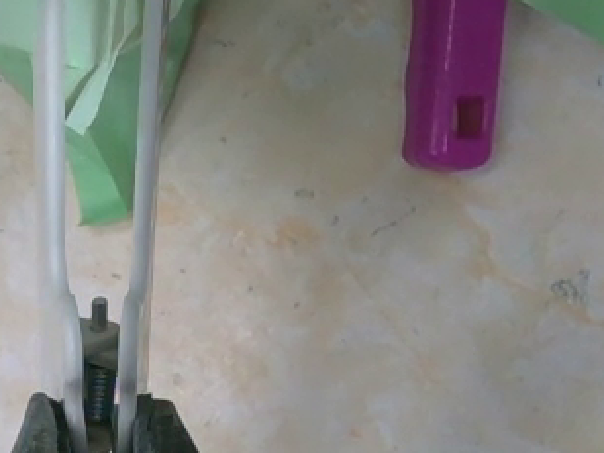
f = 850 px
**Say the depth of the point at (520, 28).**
11.5 inches

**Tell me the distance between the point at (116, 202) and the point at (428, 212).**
4.1 inches

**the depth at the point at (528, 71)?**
11.4 inches

